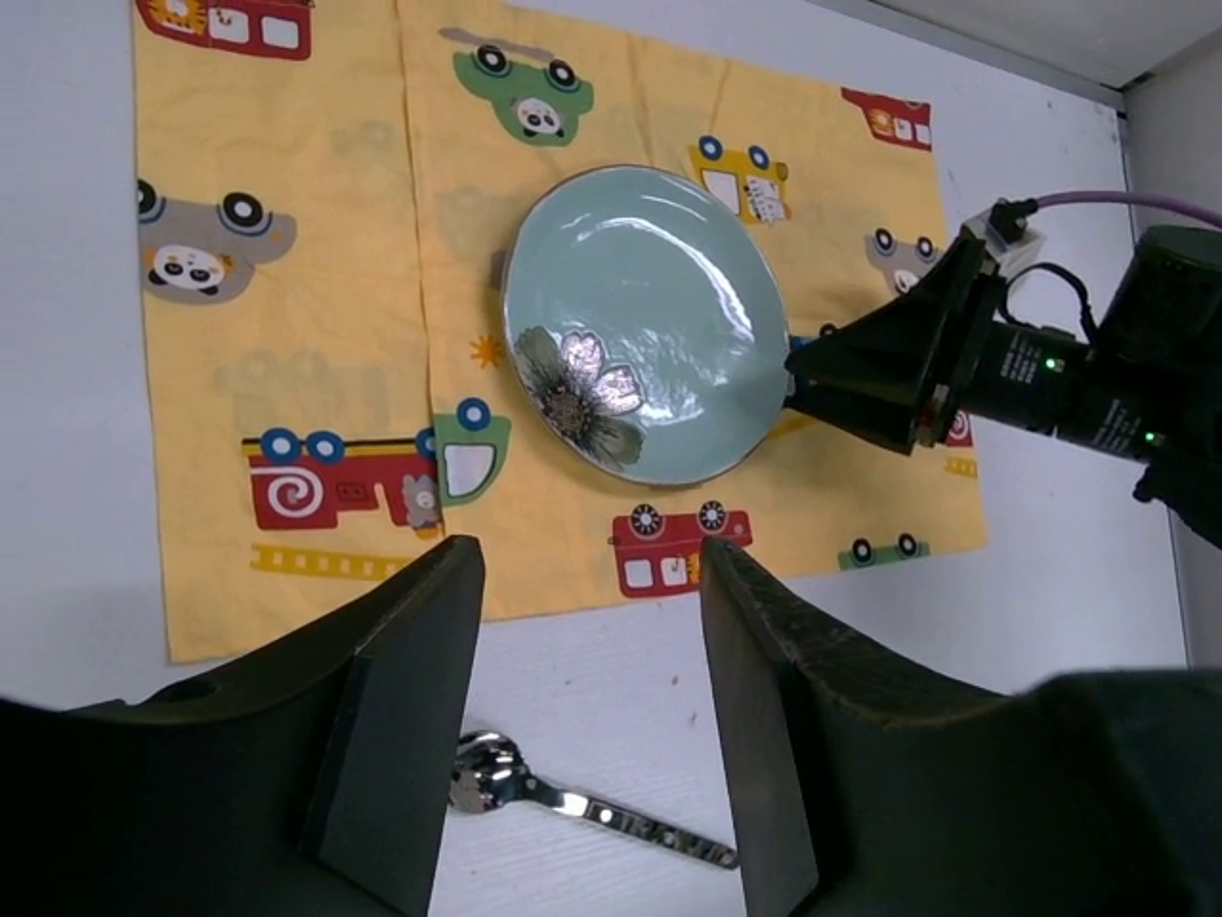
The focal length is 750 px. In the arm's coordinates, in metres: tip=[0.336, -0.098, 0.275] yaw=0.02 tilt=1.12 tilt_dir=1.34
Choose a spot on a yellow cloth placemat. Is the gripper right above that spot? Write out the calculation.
Yellow cloth placemat: pixel (277, 211)
Spot straight below the gripper: (378, 579)
Offset right in the picture ≈ -0.058 m
Offset up in the picture ≈ 0.184 m
Picture right, in the arm's axes = (cos(yaw), sin(yaw)) = (cos(0.02), sin(0.02)) = (1.000, 0.020)
Picture up, in the arm's axes = (-sin(yaw), cos(yaw)) = (-0.020, 1.000)
Move = offset right × picture right + offset up × picture up = -0.058 × (1.000, 0.020) + 0.184 × (-0.020, 1.000) = (-0.062, 0.183) m
Goal = tip + move = (0.336, -0.098) + (-0.062, 0.183) = (0.274, 0.085) m
Length of the move = √((-0.062)² + 0.183²) = 0.193 m
Lined up (within 0.02 m)? 0.193 ≥ 0.02, so no
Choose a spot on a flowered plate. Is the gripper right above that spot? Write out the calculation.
Flowered plate: pixel (642, 297)
Spot straight below the gripper: (378, 579)
Offset right in the picture ≈ 0.148 m
Offset up in the picture ≈ 0.172 m
Picture right, in the arm's axes = (cos(yaw), sin(yaw)) = (cos(0.02), sin(0.02)) = (1.000, 0.020)
Picture up, in the arm's axes = (-sin(yaw), cos(yaw)) = (-0.020, 1.000)
Move = offset right × picture right + offset up × picture up = 0.148 × (1.000, 0.020) + 0.172 × (-0.020, 1.000) = (0.145, 0.175) m
Goal = tip + move = (0.336, -0.098) + (0.145, 0.175) = (0.481, 0.077) m
Length of the move = √(0.145² + 0.175²) = 0.227 m
Lined up (within 0.02 m)? 0.227 ≥ 0.02, so no
